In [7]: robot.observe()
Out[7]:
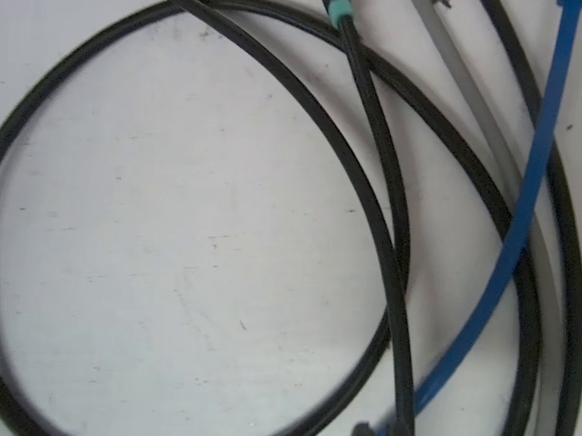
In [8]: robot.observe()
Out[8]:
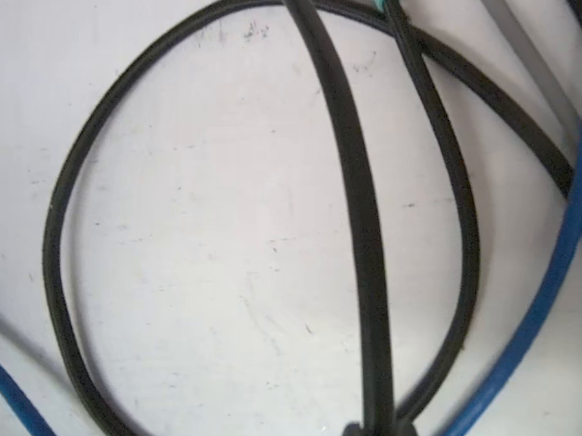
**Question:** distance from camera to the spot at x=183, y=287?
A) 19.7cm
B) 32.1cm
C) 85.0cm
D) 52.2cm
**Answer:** A)

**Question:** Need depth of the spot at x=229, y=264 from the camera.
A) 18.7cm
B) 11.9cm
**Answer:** A)

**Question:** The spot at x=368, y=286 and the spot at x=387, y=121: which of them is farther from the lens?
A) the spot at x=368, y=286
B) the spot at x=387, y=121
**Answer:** B)

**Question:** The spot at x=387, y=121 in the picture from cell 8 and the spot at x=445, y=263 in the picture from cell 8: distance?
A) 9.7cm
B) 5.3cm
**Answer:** B)

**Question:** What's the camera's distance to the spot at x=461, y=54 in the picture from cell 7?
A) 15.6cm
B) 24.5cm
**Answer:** A)

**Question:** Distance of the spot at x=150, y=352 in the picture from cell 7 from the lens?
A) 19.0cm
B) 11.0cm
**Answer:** A)

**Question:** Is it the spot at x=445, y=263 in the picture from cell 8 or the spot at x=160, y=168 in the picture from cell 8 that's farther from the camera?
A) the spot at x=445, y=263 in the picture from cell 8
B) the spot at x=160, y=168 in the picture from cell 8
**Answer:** B)

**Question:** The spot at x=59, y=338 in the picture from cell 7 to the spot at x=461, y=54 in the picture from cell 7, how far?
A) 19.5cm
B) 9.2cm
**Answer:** A)

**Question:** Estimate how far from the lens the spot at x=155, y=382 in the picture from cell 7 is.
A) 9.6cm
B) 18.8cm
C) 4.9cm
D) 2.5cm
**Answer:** B)

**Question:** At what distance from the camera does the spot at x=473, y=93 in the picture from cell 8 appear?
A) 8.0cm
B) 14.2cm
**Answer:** B)

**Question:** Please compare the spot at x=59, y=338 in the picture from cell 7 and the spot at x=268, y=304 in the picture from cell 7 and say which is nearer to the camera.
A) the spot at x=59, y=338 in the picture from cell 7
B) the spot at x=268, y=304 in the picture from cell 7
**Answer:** B)

